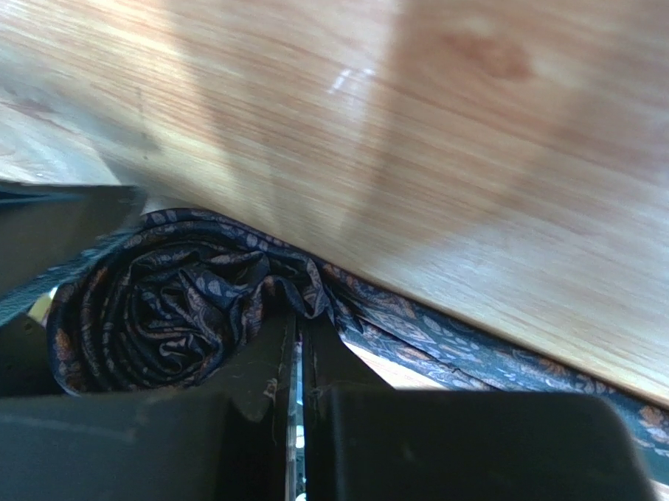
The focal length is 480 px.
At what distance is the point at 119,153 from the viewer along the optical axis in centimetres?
11.6

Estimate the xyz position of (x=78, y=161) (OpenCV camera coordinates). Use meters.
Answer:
(-0.076, -0.026, 0.136)

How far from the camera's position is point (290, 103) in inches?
2.73

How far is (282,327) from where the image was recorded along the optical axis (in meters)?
0.114

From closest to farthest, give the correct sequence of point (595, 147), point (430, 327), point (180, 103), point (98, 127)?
point (595, 147)
point (180, 103)
point (98, 127)
point (430, 327)

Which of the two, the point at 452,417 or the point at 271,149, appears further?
the point at 271,149

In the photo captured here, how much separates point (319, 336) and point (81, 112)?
0.073 m

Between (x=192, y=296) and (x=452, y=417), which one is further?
(x=192, y=296)

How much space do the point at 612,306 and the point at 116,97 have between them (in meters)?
0.099

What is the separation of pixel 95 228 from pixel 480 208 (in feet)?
0.243

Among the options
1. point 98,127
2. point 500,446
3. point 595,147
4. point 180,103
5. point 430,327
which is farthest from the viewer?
point 430,327

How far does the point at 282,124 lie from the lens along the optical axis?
75mm

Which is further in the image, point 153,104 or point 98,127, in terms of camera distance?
point 98,127

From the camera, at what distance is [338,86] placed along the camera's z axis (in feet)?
0.202

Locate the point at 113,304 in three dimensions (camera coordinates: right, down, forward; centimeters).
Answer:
(-6.3, 1.6, 13.2)

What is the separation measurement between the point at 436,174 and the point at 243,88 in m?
0.031

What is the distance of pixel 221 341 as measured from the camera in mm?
133

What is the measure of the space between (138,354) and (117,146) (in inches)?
2.38

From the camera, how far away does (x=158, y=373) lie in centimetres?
13.7

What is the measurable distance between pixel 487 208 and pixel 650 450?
0.323 ft

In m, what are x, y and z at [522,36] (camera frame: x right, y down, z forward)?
(0.018, -0.020, 0.046)

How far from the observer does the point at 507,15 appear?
44mm

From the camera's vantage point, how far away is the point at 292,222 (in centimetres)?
11.1
